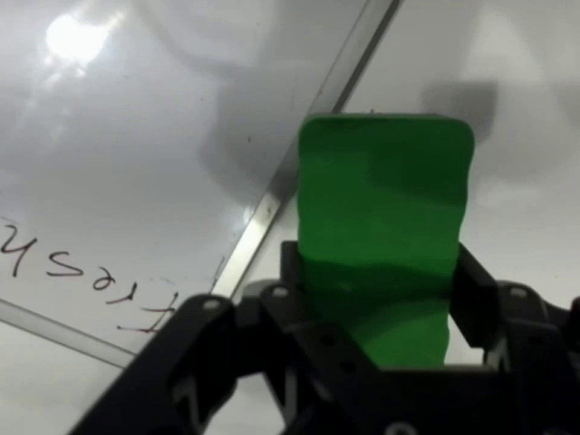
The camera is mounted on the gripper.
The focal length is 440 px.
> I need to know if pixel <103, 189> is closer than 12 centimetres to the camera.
No.
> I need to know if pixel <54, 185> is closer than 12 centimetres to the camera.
No.
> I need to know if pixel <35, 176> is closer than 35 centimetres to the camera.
Yes.
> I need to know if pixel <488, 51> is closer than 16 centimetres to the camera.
No.
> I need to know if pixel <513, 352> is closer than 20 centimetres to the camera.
Yes.
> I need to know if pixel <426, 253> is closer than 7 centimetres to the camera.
No.
